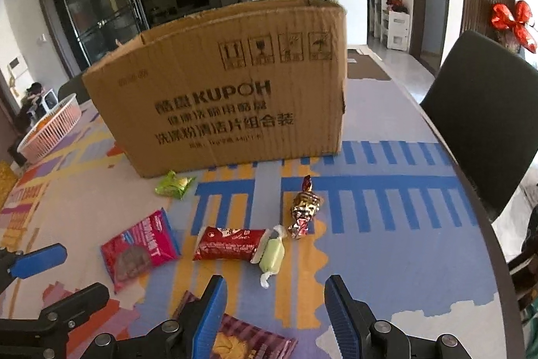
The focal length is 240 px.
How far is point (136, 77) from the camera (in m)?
0.148
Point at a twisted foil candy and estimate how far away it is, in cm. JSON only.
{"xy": [305, 205], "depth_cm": 18.5}
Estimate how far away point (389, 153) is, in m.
0.234
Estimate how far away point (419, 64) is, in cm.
213.2
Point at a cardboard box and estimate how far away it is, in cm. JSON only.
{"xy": [245, 82], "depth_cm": 16.5}
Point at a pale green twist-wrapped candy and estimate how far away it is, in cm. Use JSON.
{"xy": [271, 261], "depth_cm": 16.7}
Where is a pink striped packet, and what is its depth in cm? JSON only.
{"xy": [249, 356], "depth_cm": 13.4}
